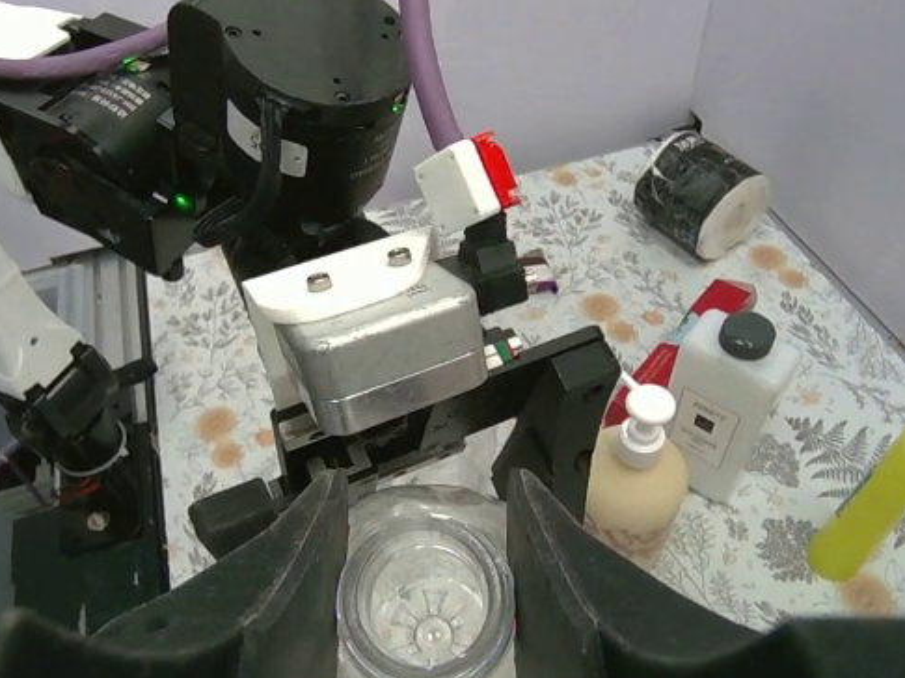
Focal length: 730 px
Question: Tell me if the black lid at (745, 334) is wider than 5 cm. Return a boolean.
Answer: False

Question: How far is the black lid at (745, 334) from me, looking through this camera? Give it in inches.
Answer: I'd estimate 19.5 in.

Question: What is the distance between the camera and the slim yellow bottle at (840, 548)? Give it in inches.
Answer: 21.2 in.

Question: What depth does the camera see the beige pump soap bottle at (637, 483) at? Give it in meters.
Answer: The camera is 0.490 m from the beige pump soap bottle at (637, 483).

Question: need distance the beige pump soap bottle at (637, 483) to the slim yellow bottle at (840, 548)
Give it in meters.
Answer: Just about 0.181 m.

